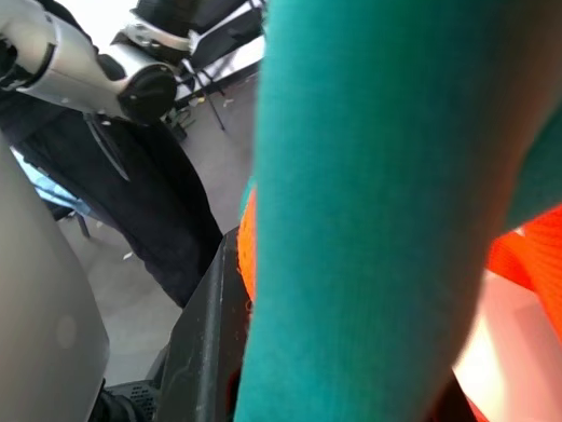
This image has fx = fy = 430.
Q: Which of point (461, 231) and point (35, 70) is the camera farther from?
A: point (35, 70)
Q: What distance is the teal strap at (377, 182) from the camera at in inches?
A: 2.0
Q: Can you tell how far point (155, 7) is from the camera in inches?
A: 14.0
